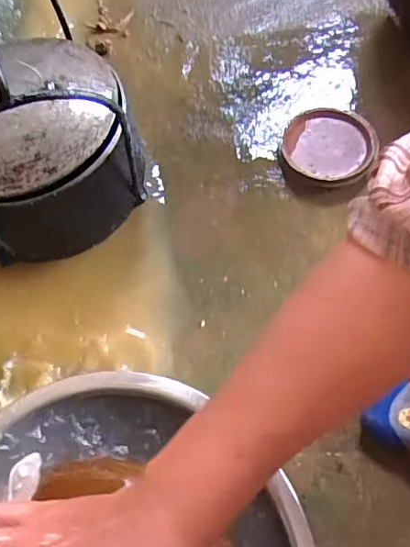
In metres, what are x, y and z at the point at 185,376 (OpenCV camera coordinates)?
(-0.023, 0.117, 0.626)

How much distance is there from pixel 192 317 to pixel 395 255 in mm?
387

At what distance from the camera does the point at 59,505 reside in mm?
330

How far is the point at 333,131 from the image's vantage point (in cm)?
72.4

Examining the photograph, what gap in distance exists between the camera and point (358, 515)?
54.0 centimetres

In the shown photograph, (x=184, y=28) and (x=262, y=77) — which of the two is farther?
(x=184, y=28)

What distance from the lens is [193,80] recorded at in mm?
813

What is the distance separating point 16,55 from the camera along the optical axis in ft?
1.948

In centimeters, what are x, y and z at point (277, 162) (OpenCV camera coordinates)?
(9.6, -14.9, 71.1)

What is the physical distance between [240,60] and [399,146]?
0.562 meters

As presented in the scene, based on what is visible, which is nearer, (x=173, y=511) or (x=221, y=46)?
(x=173, y=511)

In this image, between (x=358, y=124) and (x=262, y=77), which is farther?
(x=262, y=77)

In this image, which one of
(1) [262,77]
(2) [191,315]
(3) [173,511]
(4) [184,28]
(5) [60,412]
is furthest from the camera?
(4) [184,28]

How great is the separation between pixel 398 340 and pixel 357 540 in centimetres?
31.5

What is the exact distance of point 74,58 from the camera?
591 mm

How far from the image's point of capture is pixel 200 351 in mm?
634

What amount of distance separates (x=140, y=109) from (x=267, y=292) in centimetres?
35.3

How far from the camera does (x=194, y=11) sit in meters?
0.881

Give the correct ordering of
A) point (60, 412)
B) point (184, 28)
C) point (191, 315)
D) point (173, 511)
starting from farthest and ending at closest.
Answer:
point (184, 28)
point (191, 315)
point (60, 412)
point (173, 511)

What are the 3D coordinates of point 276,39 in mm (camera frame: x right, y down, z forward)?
(113, -371, 821)

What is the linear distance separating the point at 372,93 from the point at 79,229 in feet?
1.441

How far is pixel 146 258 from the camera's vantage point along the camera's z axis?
69.1 cm

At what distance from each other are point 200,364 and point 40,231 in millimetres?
239
